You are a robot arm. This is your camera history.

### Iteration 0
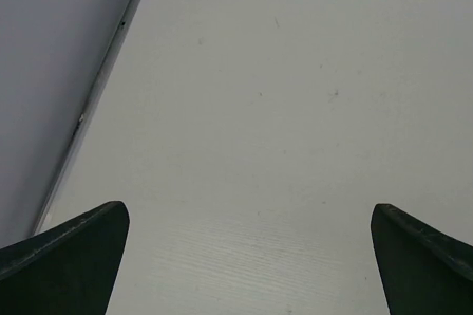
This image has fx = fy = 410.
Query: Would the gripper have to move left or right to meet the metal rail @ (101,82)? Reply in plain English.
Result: I'm going with left.

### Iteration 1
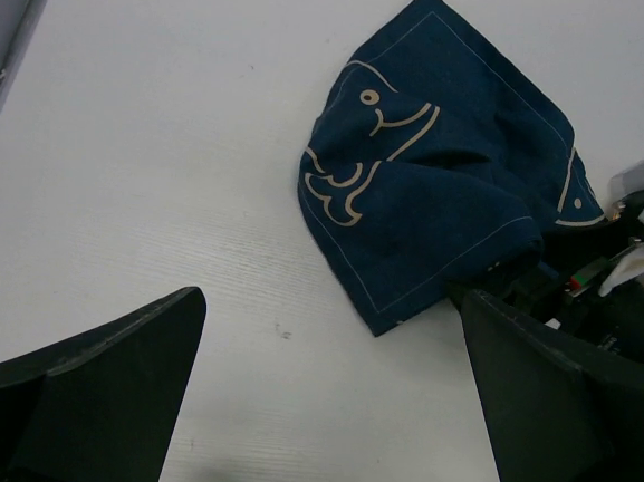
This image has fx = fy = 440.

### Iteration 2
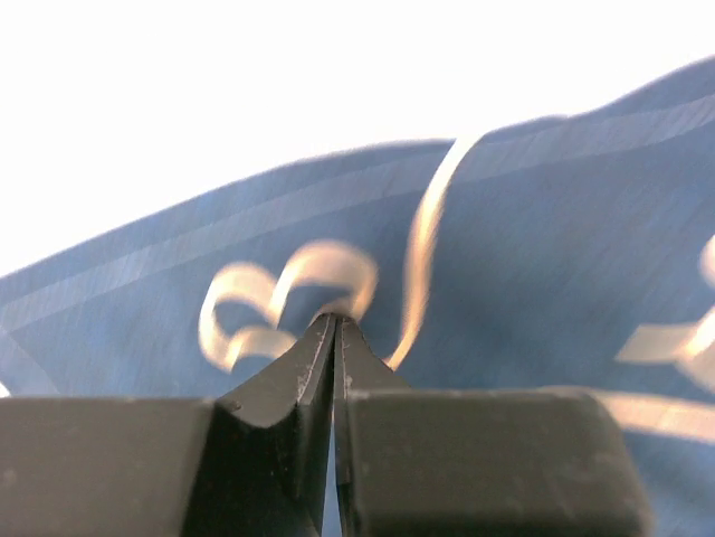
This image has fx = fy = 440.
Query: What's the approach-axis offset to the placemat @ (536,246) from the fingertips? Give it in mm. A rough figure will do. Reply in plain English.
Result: It's 21 millimeters.
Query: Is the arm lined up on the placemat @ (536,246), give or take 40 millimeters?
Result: no
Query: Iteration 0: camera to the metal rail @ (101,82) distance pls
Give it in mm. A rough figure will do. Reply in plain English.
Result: Roughly 519 millimeters from the viewpoint.

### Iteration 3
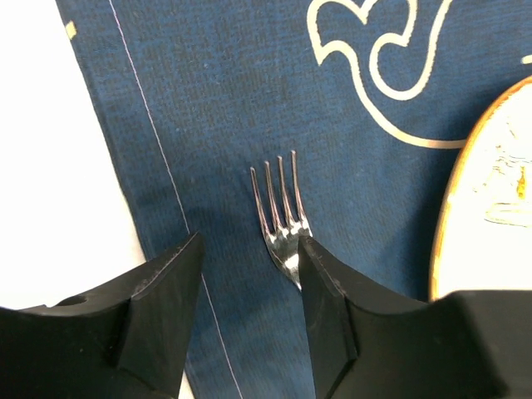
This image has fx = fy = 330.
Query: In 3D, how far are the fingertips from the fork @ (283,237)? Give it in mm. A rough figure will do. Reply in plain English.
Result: 21 millimeters from the fingertips.
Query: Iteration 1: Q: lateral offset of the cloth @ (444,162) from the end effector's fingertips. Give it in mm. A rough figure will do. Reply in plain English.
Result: 98 millimeters right to line up with the cloth @ (444,162).
